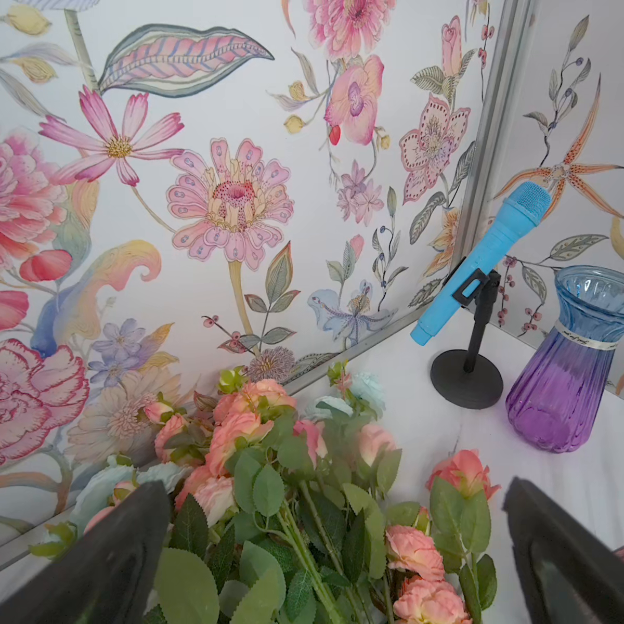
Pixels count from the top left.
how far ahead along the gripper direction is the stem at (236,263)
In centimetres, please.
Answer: ~34.6 centimetres.
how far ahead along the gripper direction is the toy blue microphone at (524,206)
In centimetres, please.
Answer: ~34.7 centimetres.
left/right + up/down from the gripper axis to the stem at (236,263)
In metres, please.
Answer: Left 0.125 metres, down 0.065 metres.
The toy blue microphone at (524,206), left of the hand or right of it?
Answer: Right.
